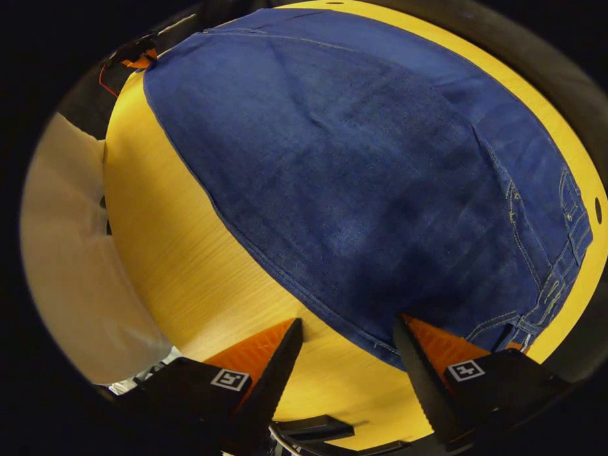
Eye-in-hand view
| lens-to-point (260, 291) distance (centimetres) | 15 |
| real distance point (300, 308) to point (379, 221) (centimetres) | 9 |
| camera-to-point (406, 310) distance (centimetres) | 12 |
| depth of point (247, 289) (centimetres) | 15 |
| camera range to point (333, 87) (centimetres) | 14 |
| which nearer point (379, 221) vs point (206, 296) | point (379, 221) |
